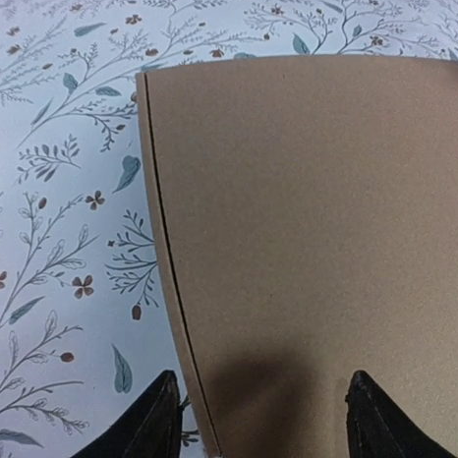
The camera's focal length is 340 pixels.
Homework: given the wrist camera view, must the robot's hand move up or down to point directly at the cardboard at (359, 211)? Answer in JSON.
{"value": "up"}
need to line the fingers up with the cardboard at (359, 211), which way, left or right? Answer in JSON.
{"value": "right"}
